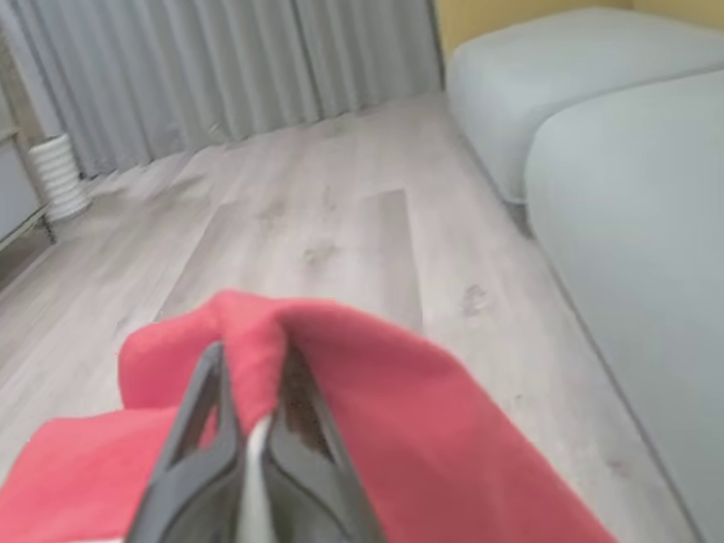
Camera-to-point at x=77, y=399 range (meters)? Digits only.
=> 1.50
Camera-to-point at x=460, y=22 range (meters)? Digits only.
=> 2.62
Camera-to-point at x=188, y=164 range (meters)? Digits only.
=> 3.42
